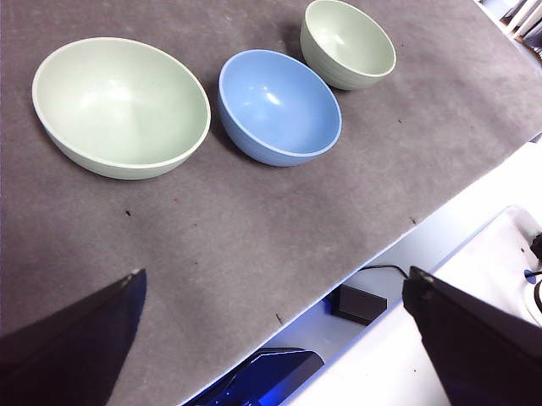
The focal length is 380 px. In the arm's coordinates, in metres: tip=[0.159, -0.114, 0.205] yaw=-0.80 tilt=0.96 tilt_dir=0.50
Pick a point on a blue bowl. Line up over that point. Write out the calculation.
Blue bowl: pixel (279, 106)
Where the gripper would land: (179, 379)
Error right in the image ≈ 0.076 m
Error up in the image ≈ 0.297 m
Image right, in the arm's axes = (cos(yaw), sin(yaw)) = (cos(-0.80), sin(-0.80)) = (0.697, -0.717)
Image up, in the arm's axes = (-sin(yaw), cos(yaw)) = (0.717, 0.697)
Move = error right × image right + error up × image up = 0.076 × (0.697, -0.717) + 0.297 × (0.717, 0.697) = (0.266, 0.153) m
Target = tip + move = (0.159, -0.114) + (0.266, 0.153) = (0.425, 0.039) m
Distance to move = √(0.266² + 0.153²) = 0.307 m
Already lined up (within 0.02 m)? 0.307 ≥ 0.02, so no
